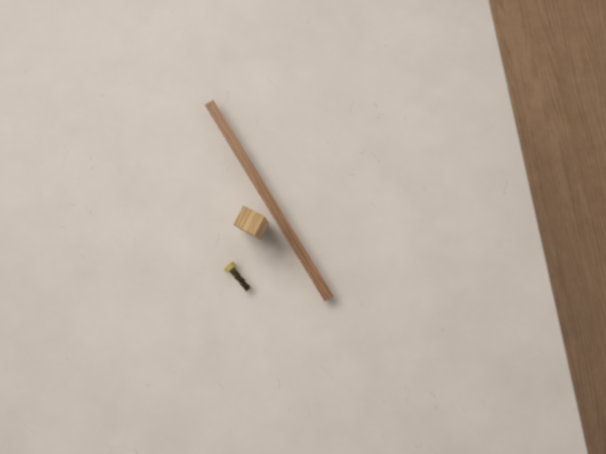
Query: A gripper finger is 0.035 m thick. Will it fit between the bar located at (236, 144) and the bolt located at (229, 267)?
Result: yes
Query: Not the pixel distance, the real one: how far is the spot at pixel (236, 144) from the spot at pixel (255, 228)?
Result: 0.106 m
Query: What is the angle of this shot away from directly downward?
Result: 5 deg
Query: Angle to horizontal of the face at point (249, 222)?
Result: 0 deg
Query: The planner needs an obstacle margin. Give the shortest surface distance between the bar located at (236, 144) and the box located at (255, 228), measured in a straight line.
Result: 0.006 m
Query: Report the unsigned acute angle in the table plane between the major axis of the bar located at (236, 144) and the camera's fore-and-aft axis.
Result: 35 deg
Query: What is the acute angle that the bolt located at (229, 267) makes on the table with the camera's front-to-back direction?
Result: 43 deg
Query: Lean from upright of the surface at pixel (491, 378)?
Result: 90 deg
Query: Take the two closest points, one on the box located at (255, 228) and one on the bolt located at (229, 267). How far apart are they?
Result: 0.031 m
